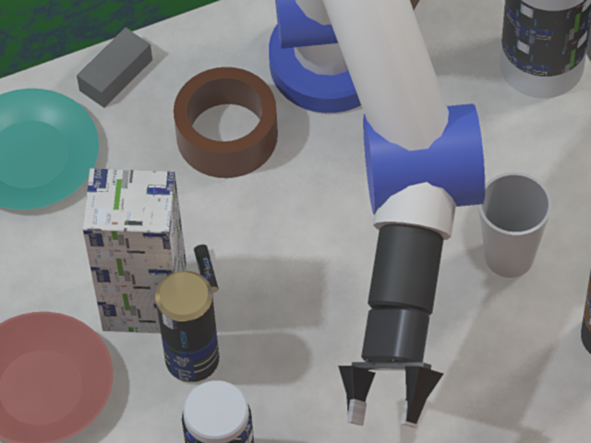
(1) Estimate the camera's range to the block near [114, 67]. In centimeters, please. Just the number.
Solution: 252
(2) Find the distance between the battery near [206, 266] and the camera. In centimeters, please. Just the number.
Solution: 241
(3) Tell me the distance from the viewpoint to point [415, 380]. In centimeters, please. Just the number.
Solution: 221
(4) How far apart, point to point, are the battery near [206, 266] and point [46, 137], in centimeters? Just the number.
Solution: 23
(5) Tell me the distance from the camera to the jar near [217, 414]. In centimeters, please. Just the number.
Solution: 221
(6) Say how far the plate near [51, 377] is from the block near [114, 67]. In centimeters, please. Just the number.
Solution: 35
